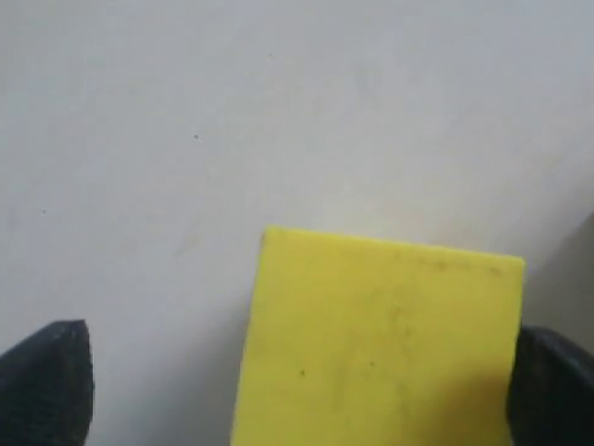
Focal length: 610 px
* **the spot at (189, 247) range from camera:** 211 mm
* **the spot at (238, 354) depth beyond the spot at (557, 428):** 101 mm
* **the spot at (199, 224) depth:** 212 mm
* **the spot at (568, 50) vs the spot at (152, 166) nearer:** the spot at (568, 50)
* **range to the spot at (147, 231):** 216 mm
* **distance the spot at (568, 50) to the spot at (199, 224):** 132 mm
